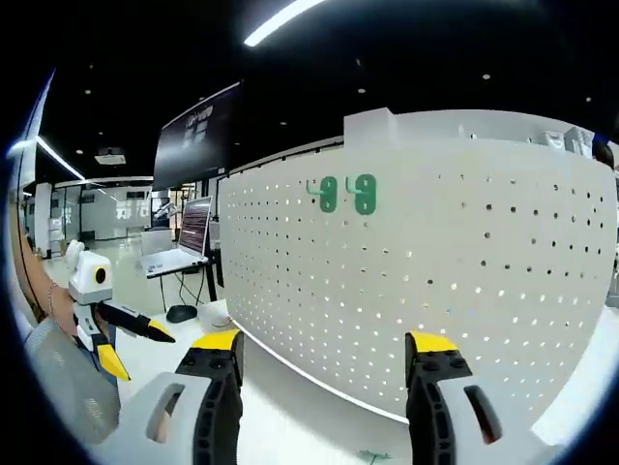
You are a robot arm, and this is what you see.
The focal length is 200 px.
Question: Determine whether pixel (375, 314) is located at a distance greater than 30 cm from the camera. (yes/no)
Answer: no

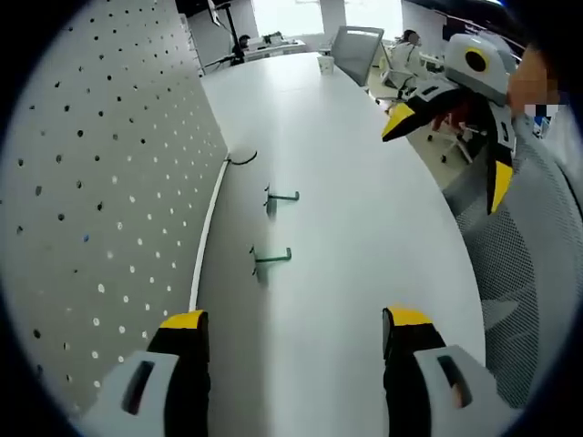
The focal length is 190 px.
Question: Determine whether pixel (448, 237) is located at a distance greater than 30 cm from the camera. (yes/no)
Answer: no

